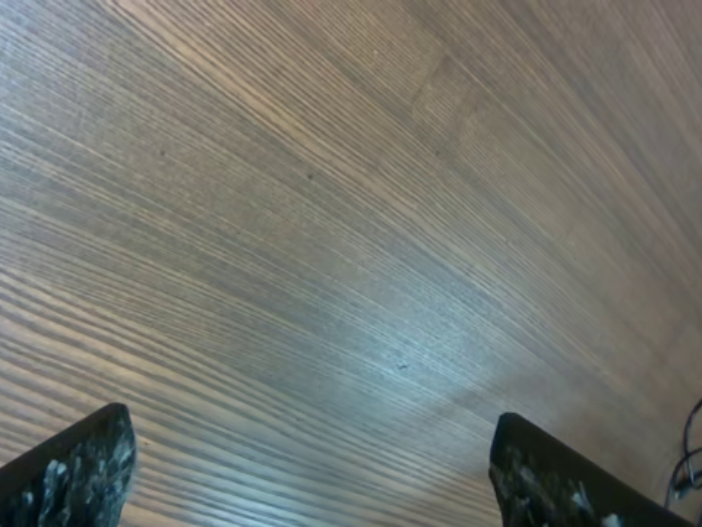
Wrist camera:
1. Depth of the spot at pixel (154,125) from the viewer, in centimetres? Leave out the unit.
21.6
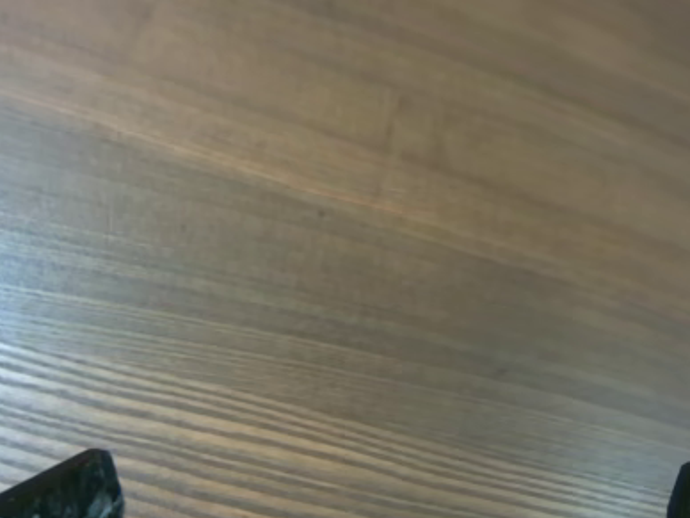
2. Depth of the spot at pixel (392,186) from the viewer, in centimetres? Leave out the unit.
36.9
